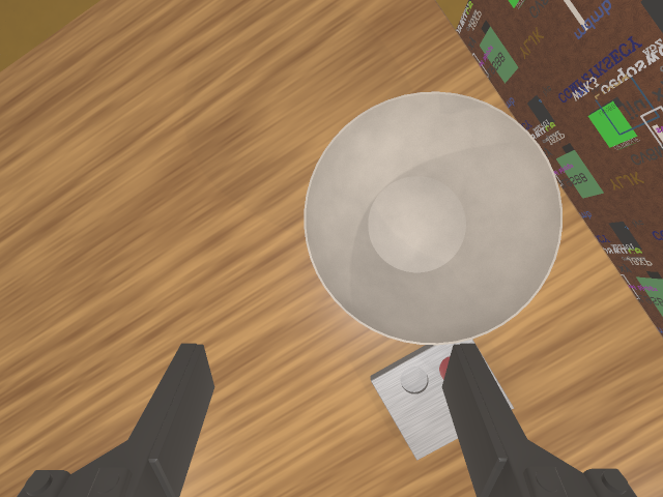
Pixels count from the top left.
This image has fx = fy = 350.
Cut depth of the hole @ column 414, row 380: 4 millimetres
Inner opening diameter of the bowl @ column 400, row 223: 176 millimetres
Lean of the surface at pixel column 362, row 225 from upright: 49°
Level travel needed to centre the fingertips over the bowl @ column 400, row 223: 87 millimetres
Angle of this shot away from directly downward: 5°
